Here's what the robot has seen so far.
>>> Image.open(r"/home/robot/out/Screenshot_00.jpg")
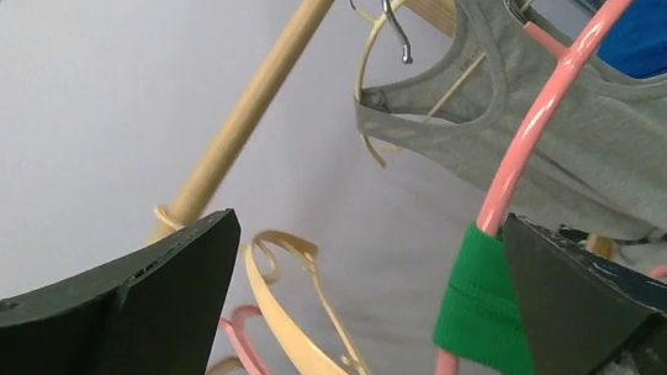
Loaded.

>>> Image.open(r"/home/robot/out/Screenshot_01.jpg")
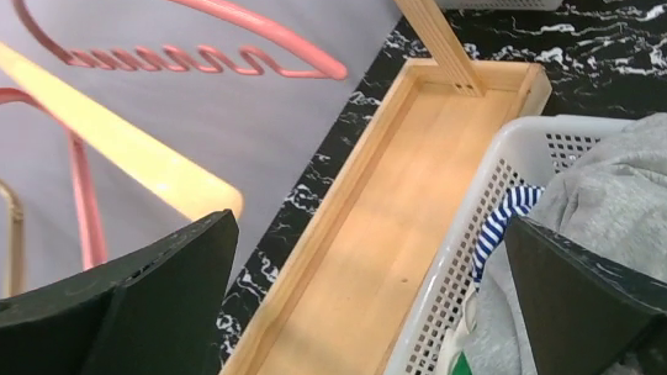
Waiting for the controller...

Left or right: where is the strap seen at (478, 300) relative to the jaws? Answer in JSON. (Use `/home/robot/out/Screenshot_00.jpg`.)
{"result": "right"}
